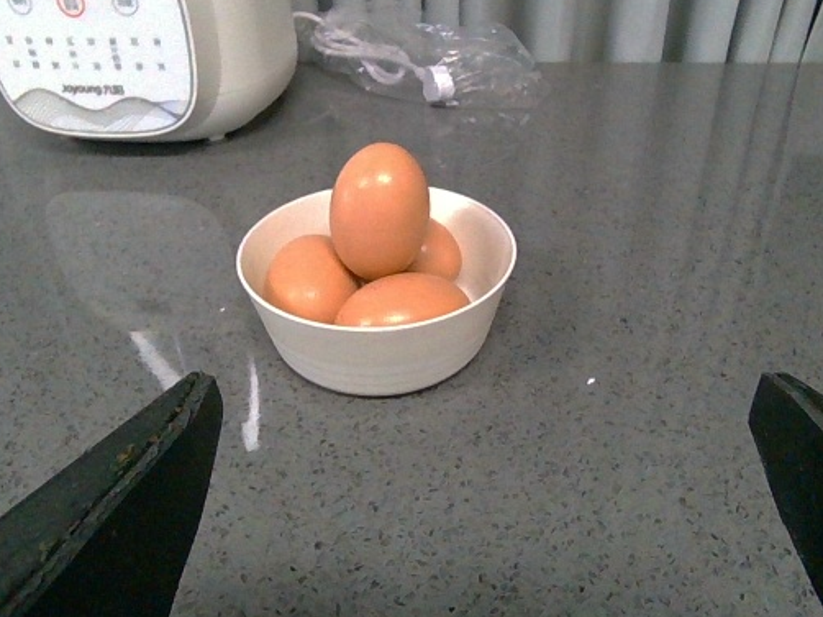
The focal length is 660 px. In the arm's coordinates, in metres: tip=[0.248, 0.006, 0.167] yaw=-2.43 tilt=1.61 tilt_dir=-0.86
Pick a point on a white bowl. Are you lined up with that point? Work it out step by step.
White bowl: at (379, 351)
Where the gripper would land if it went straight down: below the image
Offset right in the image ≈ -0.026 m
Offset up in the image ≈ 0.112 m
Image right, in the arm's axes = (cos(yaw), sin(yaw)) = (cos(-2.43), sin(-2.43)) = (-0.757, -0.653)
Image up, in the arm's axes = (-sin(yaw), cos(yaw)) = (0.653, -0.757)
Move = offset right * image right + offset up * image up = -0.026 * (-0.757, -0.653) + 0.112 * (0.653, -0.757) = (0.093, -0.068) m
Target = tip + move = (0.248, 0.006) + (0.093, -0.068) = (0.341, -0.062) m
Distance to move = sqrt(0.093^2 + (-0.068)^2) = 0.115 m
Lined up (within 0.02 m)? 0.115 >= 0.02, so no
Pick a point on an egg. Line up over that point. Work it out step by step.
Egg: at (379, 207)
Where the gripper would land if it went straight down: below the image
Offset right in the image ≈ -0.026 m
Offset up in the image ≈ 0.156 m
Image right, in the arm's axes = (cos(yaw), sin(yaw)) = (cos(-2.43), sin(-2.43)) = (-0.757, -0.653)
Image up, in the arm's axes = (-sin(yaw), cos(yaw)) = (0.653, -0.757)
Move = offset right * image right + offset up * image up = -0.026 * (-0.757, -0.653) + 0.156 * (0.653, -0.757) = (0.122, -0.101) m
Target = tip + move = (0.248, 0.006) + (0.122, -0.101) = (0.370, -0.095) m
Distance to move = sqrt(0.122^2 + (-0.101)^2) = 0.158 m
Already lined up (within 0.02 m)? 0.158 >= 0.02, so no
